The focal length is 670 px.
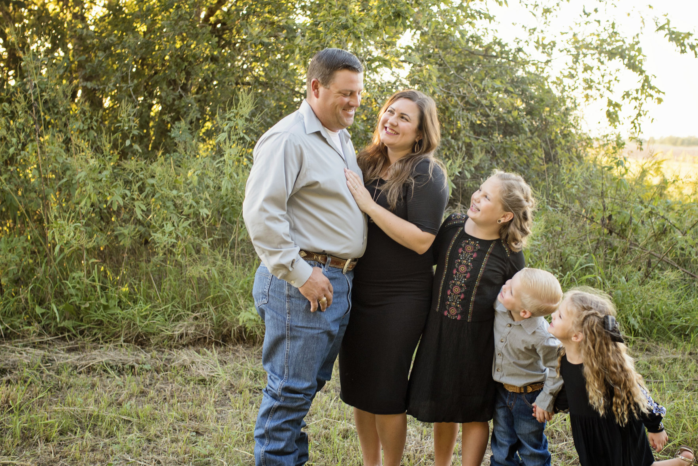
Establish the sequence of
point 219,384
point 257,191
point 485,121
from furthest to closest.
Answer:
point 485,121
point 219,384
point 257,191

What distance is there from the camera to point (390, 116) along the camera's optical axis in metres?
2.73

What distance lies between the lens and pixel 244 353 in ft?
15.6

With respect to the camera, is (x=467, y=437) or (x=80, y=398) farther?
(x=80, y=398)

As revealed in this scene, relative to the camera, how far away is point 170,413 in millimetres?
3757

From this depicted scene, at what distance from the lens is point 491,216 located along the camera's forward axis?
2671 millimetres

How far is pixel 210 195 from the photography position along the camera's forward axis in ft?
16.8

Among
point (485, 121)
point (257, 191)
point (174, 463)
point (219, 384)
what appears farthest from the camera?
point (485, 121)

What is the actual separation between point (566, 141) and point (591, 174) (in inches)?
28.4

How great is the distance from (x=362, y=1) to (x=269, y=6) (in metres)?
0.85

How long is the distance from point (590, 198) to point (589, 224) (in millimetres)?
299

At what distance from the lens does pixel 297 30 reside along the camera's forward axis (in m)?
5.64

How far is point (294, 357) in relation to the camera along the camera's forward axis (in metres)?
2.55

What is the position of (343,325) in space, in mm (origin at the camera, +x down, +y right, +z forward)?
(371, -20, 2681)

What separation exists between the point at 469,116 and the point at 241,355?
3.33 m

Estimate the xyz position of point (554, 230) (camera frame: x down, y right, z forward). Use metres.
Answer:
(-0.02, 1.79, 5.74)

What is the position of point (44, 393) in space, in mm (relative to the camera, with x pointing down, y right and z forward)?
(918, -1740, 3881)

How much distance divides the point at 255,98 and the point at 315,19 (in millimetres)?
1012

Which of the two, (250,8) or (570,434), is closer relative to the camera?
(570,434)

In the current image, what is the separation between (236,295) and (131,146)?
2.08 metres

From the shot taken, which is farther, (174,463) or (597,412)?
(174,463)

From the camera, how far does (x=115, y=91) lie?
6056 mm

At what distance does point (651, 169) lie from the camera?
6226 millimetres
